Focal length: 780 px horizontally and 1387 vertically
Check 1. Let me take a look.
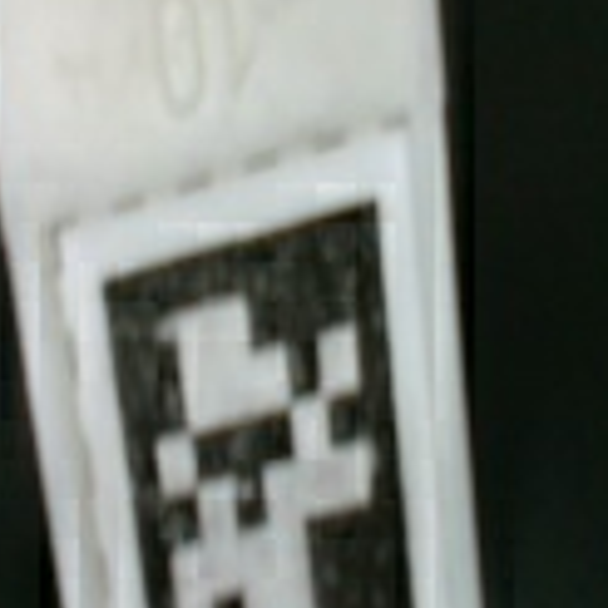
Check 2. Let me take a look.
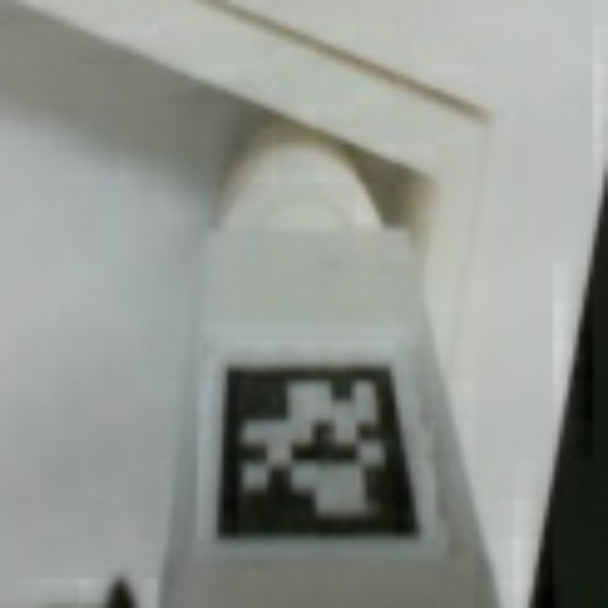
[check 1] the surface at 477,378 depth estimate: 9 cm
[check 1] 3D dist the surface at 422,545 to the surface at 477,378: 3 cm
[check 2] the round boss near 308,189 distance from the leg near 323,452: 5 cm
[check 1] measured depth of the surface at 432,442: 6 cm
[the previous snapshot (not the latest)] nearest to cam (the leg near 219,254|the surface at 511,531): the leg near 219,254
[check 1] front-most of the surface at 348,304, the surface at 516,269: the surface at 348,304
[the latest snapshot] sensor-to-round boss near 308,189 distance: 13 cm
